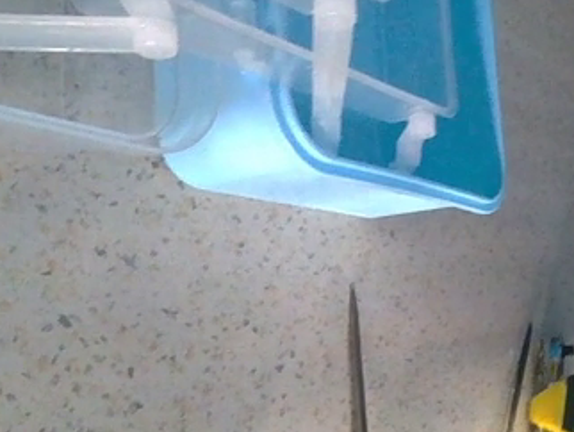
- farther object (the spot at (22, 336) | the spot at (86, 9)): spot at (86, 9)
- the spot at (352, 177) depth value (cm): 23.6
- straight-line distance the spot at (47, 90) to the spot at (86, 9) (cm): 3.5
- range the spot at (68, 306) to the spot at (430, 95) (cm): 13.7
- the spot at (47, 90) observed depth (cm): 24.1
